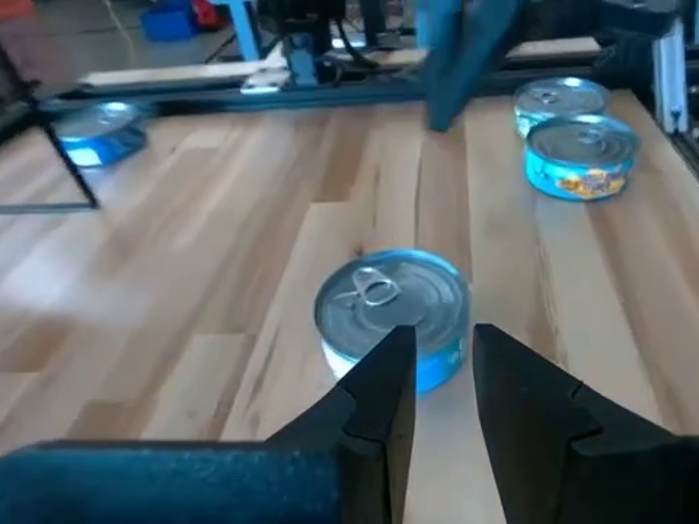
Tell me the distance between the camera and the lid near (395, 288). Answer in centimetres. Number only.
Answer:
23.4
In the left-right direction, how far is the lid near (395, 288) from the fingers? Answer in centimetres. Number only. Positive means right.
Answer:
-1.6
